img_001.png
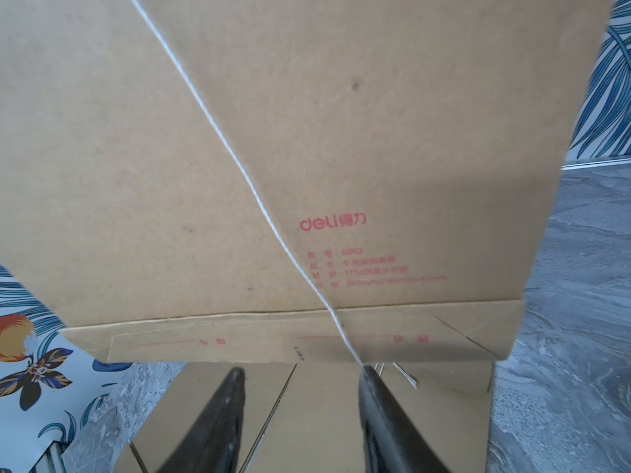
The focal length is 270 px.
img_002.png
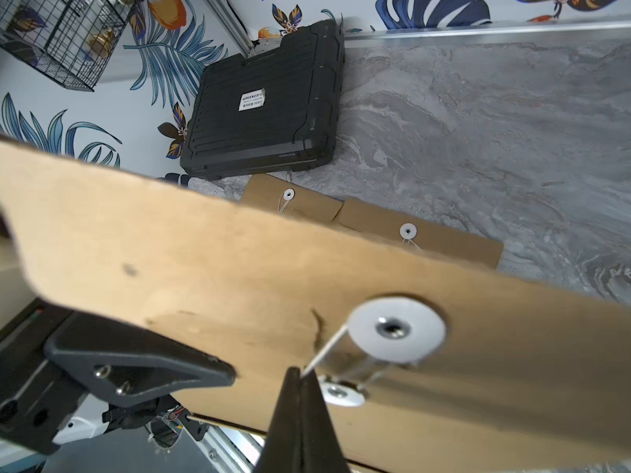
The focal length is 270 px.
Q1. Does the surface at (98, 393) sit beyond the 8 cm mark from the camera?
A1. Yes

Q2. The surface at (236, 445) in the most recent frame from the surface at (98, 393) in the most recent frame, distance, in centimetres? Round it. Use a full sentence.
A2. The real-world distance between the surface at (236, 445) in the most recent frame and the surface at (98, 393) in the most recent frame is approximately 39 cm.

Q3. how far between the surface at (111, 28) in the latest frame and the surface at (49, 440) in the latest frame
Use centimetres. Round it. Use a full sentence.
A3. From the surface at (111, 28) in the latest frame to the surface at (49, 440) in the latest frame it is 51 cm.

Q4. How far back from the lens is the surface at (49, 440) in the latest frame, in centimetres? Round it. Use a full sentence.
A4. The distance from the camera to the surface at (49, 440) in the latest frame is 13 cm.

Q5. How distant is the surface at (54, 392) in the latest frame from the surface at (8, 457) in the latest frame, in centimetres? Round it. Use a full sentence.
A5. Measured in 3D, the distance from the surface at (8, 457) in the latest frame to the surface at (54, 392) in the latest frame is 34 cm.

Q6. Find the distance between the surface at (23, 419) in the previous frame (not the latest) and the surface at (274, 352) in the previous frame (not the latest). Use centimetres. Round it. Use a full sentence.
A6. Taking depth into account, the surface at (23, 419) in the previous frame (not the latest) and the surface at (274, 352) in the previous frame (not the latest) are 71 cm apart.

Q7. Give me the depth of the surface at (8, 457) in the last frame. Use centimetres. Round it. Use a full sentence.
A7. Looking through the camera, the surface at (8, 457) in the last frame is about 30 cm away.

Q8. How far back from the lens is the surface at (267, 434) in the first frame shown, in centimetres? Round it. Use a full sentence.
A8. In camera coordinates, the surface at (267, 434) in the first frame shown has a depth of 36 cm.

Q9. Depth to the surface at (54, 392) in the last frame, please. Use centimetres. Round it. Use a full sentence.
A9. The surface at (54, 392) in the last frame appears at a camera distance of 12 cm.

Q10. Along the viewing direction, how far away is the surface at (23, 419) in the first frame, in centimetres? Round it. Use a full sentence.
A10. The picture puts the surface at (23, 419) in the first frame at a depth of 50 cm.

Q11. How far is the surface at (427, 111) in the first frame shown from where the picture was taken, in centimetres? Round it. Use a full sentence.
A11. The scene depth at the surface at (427, 111) in the first frame shown is 8 cm.

